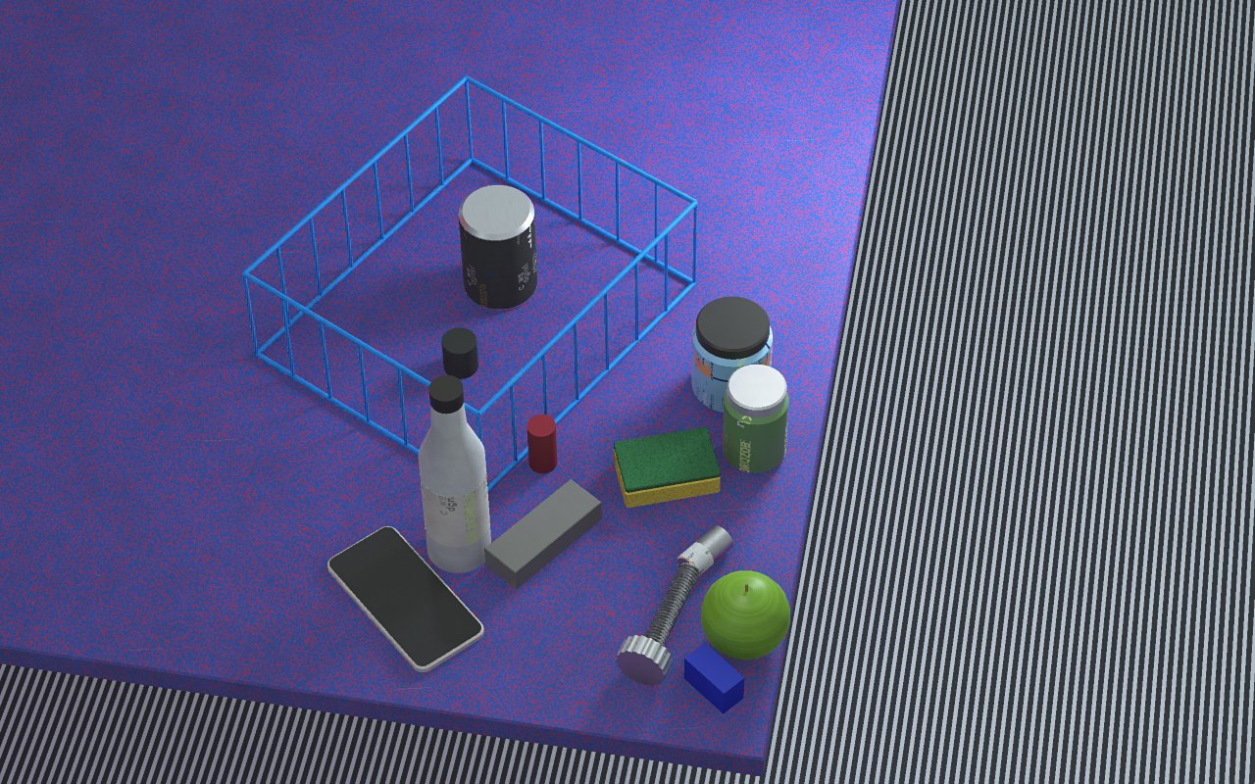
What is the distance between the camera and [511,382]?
2.729 metres

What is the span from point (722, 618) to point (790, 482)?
0.223m

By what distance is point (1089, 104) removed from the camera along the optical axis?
13.814ft

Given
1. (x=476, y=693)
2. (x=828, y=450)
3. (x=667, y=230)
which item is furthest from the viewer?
(x=828, y=450)

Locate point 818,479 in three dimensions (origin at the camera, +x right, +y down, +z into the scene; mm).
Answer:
(243, 112, 3780)

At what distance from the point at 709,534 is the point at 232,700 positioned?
1026 millimetres

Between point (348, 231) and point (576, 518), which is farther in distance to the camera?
point (348, 231)

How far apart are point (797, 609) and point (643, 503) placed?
90.0 cm

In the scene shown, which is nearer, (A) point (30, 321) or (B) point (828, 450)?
(A) point (30, 321)

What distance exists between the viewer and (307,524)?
9.120 ft

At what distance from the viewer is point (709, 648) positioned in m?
2.647

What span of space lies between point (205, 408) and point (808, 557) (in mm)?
1062

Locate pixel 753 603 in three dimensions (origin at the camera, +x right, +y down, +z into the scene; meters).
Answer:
(0.112, 0.187, 2.629)

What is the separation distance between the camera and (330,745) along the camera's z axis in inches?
138.88

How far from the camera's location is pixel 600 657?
2681 millimetres

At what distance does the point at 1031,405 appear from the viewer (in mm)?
3856

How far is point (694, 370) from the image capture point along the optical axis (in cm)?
284.6
